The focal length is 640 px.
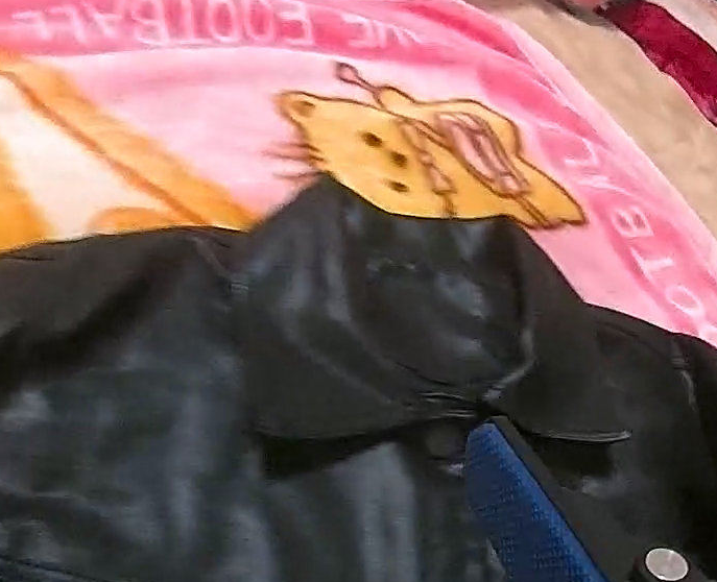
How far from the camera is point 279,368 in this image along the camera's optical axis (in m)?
0.259

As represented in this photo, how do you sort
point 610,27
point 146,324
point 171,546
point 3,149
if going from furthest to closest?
point 610,27 > point 3,149 > point 146,324 > point 171,546

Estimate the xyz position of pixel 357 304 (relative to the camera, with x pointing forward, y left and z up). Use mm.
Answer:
(289, 0, -6)

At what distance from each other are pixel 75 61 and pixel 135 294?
0.225 metres

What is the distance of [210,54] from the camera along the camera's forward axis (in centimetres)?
43.2

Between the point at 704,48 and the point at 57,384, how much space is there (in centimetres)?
99.5

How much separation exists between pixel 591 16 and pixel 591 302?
0.751m

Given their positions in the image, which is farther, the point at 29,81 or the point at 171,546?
the point at 29,81

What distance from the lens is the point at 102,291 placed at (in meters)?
0.244

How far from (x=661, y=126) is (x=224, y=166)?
1.875 ft

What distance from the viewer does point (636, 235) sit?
1.521 feet

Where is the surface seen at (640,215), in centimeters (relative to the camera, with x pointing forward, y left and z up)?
(48.1, -23.0, 5.5)

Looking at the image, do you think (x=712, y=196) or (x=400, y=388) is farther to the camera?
(x=712, y=196)

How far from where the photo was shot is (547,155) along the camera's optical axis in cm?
49.1

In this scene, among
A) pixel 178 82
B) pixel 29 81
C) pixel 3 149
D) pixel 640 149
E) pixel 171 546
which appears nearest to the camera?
pixel 171 546

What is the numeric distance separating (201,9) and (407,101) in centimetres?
17.6

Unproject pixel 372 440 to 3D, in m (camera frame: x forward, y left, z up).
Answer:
(0.265, -0.007, -0.062)

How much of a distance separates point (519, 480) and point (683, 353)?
298 millimetres

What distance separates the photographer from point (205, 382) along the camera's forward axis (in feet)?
0.831

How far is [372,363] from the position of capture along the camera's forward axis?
274 mm

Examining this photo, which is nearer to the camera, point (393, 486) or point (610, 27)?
point (393, 486)

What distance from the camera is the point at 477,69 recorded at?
55.7 cm

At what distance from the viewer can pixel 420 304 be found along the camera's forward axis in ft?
1.051
